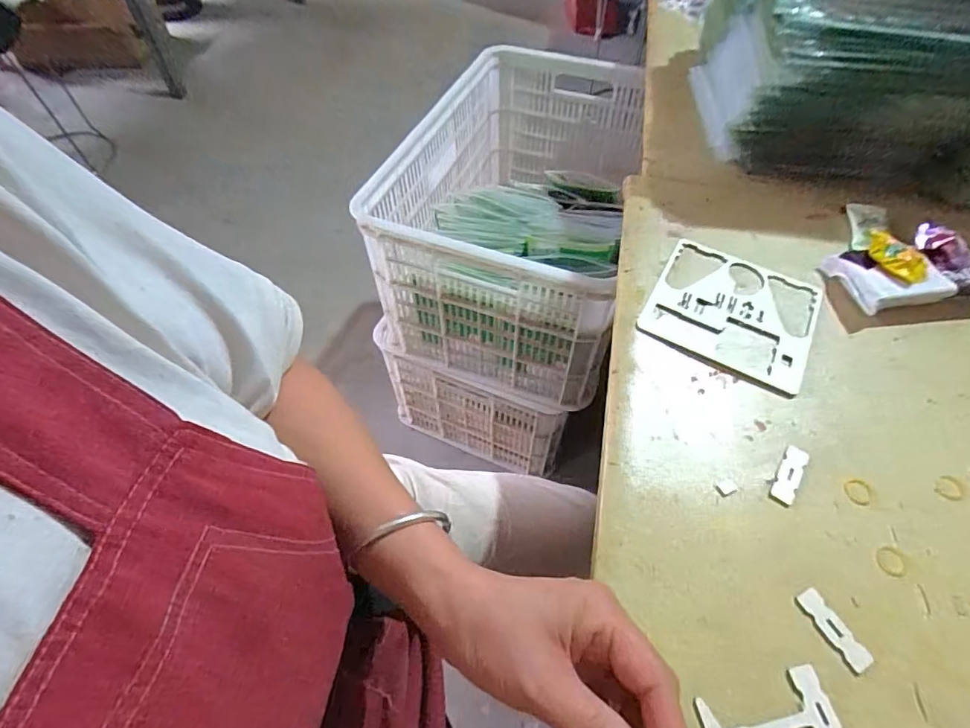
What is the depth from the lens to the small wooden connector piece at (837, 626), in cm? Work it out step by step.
Edge pixels: (801, 592), (867, 669)
True span across the view ≈ 6.5 cm
Apparent span = √((867 - 801)² + (669 - 592)²) = 101 px
Focal length ≈ 500 px
Distance = focal length · true span / apparent span = 500 · 6.5 / 101 = 32.2 cm
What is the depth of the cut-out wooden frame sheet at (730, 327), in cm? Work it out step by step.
Edge pixels: (658, 279), (811, 346)
True span across the view ≈ 15.7 cm
Apparent span = √((811 - 658)² + (346 - 279)²) = 167 px
Distance = focal length · true span / apparent span = 500 · 15.7 / 167 = 47.0 cm
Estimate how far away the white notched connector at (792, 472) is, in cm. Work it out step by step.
Edge pixels: (800, 449), (779, 502)
True span across the view ≈ 4.3 cm
Apparent span = √((800 - 779)² + (502 - 449)²) = 57 px
Distance = focal length · true span / apparent span = 500 · 4.3 / 57 = 37.7 cm
